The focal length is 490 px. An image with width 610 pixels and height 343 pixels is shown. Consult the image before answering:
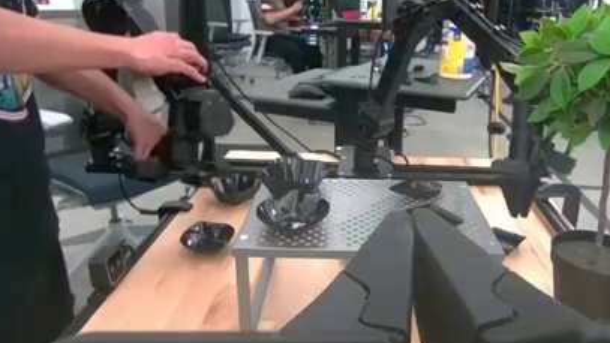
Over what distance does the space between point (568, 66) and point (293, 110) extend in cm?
108.5

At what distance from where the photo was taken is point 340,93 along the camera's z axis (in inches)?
58.58

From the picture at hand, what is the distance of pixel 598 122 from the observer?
50.2 cm

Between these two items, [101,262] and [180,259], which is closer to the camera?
[101,262]

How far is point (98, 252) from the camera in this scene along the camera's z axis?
0.743m

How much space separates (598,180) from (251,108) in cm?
288.8

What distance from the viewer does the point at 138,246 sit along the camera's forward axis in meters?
0.855

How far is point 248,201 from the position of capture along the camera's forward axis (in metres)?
1.006

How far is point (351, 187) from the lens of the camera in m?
0.718

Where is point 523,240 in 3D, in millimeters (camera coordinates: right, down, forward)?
(381, 120, 811)

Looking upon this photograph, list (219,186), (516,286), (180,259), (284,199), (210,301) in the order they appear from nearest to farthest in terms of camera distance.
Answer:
(516,286), (284,199), (210,301), (180,259), (219,186)

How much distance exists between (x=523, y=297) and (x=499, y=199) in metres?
0.996

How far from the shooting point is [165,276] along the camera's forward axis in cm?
77.3

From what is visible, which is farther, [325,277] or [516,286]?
[325,277]

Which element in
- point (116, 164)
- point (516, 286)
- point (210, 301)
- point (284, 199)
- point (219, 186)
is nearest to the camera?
point (516, 286)

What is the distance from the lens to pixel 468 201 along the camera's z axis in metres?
0.663

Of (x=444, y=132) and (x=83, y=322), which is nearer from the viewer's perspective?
(x=83, y=322)

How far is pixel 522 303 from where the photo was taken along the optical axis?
6.3 cm

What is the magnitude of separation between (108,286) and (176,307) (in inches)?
4.26

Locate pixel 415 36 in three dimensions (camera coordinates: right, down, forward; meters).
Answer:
(0.219, -0.265, 0.926)

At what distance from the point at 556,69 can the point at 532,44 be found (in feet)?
0.154

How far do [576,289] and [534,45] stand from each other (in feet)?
1.058

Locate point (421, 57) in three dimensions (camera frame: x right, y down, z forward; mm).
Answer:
(442, -429, 1777)
